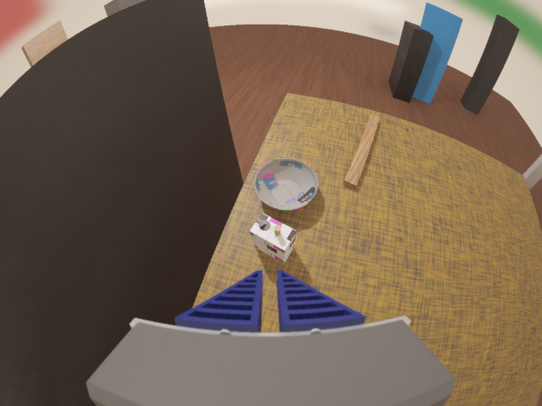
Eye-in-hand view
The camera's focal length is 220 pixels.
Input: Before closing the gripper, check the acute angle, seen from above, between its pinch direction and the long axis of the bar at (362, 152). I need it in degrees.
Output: 60
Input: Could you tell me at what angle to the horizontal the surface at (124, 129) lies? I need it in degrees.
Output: 90
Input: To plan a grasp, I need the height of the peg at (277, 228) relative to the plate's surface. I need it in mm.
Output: 20
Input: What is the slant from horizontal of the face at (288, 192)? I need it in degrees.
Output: 0
